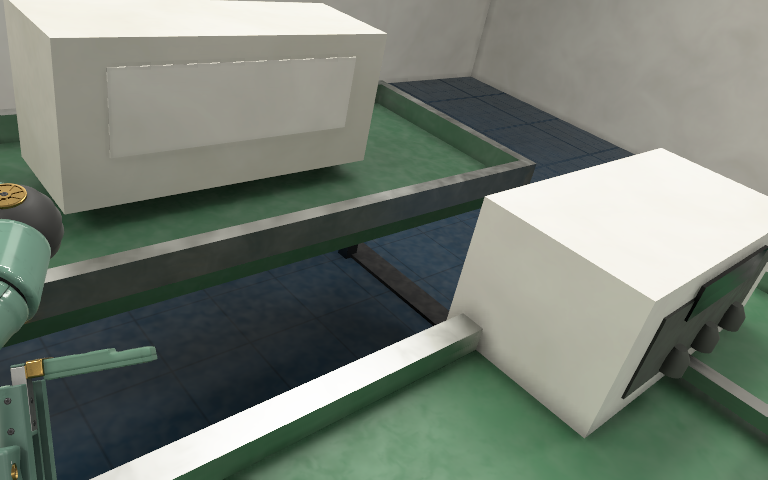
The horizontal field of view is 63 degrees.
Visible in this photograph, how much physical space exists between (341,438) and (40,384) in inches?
20.50

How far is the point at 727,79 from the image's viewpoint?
4.329m

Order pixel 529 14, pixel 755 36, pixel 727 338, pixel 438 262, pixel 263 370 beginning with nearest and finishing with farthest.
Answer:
1. pixel 727 338
2. pixel 263 370
3. pixel 438 262
4. pixel 755 36
5. pixel 529 14

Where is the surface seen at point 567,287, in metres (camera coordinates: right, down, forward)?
(0.285, 0.074, 0.969)

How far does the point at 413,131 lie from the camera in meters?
2.347

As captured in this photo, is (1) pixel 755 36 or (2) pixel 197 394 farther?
(1) pixel 755 36

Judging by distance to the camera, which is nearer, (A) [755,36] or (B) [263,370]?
(B) [263,370]

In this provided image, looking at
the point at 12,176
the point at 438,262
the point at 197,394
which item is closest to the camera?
the point at 12,176

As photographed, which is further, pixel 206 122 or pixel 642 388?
pixel 206 122

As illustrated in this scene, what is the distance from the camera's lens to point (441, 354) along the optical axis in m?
1.063

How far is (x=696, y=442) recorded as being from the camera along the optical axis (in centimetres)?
105.0

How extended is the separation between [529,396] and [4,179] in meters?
1.335

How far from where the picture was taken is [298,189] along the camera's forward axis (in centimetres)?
178.0

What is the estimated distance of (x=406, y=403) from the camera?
99.9cm

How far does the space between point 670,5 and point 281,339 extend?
12.678 ft

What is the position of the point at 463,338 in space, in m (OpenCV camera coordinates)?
(0.139, 0.172, 1.088)

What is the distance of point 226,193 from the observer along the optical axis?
168.3 cm

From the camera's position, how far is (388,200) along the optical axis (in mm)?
1659

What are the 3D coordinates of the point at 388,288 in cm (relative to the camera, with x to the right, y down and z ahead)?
(2.0, 21.3, 273.8)

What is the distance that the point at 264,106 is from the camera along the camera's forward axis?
1548 mm

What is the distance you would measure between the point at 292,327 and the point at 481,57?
4189 millimetres

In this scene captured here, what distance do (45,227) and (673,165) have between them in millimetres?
1239

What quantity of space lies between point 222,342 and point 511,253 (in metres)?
1.500
